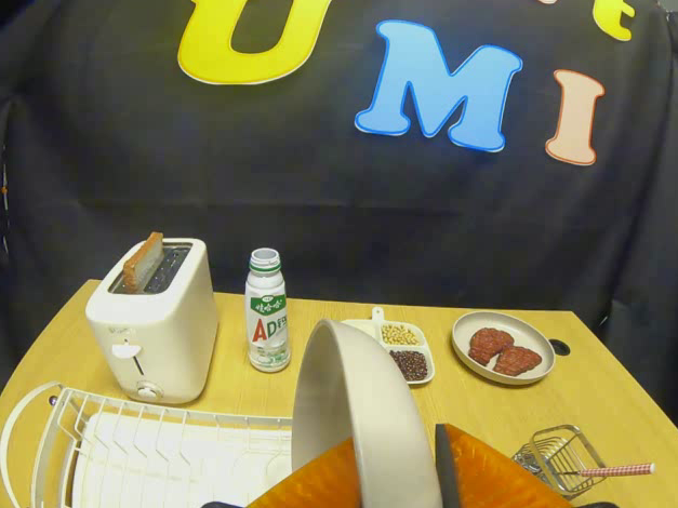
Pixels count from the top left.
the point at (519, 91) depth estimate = 645 mm
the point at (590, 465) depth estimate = 279 mm
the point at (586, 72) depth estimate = 618 mm
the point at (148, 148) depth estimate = 614 mm
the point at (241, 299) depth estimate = 672 mm
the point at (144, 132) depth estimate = 596 mm
